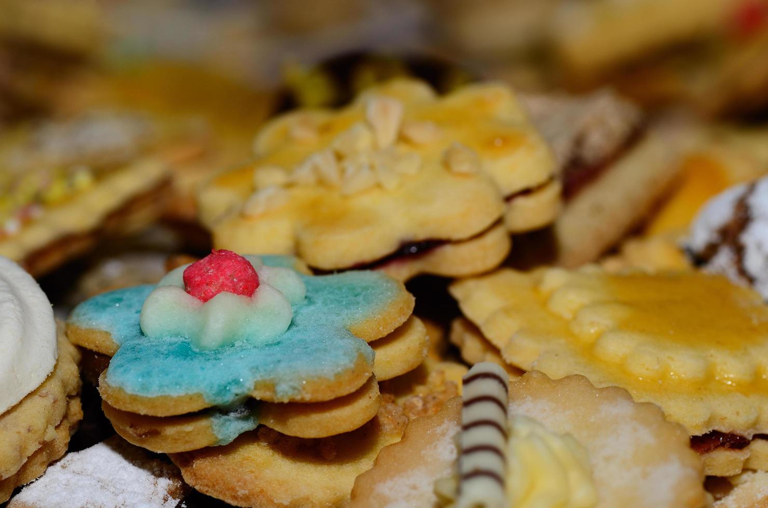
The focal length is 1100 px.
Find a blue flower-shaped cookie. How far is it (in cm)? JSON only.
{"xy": [246, 364], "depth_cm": 13.6}
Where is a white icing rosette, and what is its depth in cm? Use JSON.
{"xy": [224, 309], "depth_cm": 13.8}
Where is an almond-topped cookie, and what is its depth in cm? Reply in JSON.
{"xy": [390, 182], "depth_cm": 16.9}
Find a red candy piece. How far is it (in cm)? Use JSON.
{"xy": [220, 276], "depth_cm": 14.3}
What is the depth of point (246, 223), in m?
0.170
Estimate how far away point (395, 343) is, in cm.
14.8
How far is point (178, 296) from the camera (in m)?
0.144
